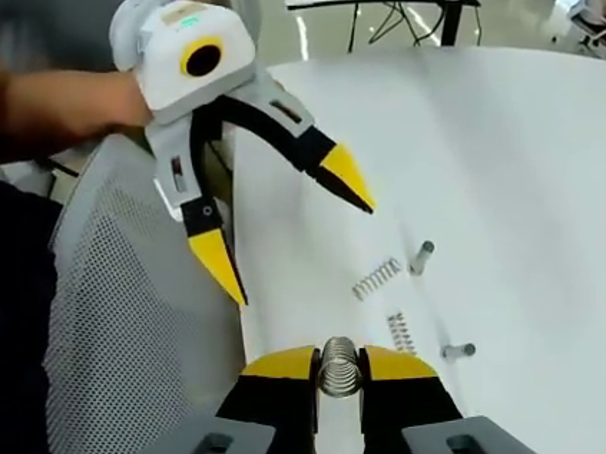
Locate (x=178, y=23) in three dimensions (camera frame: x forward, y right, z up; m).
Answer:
(0.128, -0.071, 0.109)

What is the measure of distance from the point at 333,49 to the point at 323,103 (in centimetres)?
176.5

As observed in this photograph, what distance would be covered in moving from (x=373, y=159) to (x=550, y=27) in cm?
358.7

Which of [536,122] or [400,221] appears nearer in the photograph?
[400,221]

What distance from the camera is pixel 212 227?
176 millimetres

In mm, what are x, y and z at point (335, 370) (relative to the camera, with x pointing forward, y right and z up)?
(106, 12, -55)

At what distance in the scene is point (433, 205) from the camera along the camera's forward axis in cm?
32.3

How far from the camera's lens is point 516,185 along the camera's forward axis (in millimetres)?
317

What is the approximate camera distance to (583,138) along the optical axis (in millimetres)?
332

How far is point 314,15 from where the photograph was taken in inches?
83.61

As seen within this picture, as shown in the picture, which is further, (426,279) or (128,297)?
(426,279)

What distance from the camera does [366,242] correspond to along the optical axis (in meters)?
0.317

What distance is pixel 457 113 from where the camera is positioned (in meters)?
0.384

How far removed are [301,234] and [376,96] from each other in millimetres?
248

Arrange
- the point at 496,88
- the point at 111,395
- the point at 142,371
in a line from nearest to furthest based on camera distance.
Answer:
the point at 111,395 → the point at 142,371 → the point at 496,88

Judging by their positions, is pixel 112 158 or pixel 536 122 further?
pixel 536 122

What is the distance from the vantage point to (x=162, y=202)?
28.3 cm

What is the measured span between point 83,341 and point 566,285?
474mm

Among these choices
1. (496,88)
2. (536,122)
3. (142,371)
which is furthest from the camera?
(496,88)

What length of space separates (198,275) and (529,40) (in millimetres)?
3083

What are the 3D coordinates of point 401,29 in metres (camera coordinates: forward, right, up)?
(1.776, 0.687, 1.433)

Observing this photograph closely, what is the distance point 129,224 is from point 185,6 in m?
0.184

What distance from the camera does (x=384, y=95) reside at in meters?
0.419
